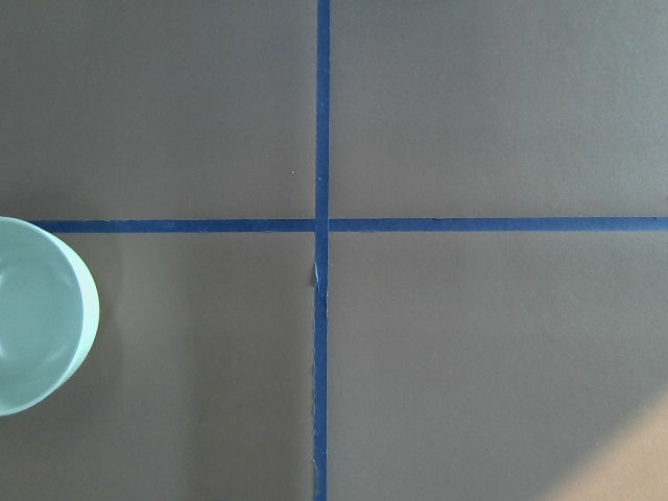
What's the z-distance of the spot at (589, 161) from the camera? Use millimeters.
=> 363 mm
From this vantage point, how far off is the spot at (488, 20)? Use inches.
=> 14.6 in
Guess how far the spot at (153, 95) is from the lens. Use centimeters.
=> 38.5 cm
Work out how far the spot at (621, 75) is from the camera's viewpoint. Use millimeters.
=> 364 mm
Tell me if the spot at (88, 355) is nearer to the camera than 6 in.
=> No
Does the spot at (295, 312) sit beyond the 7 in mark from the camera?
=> Yes
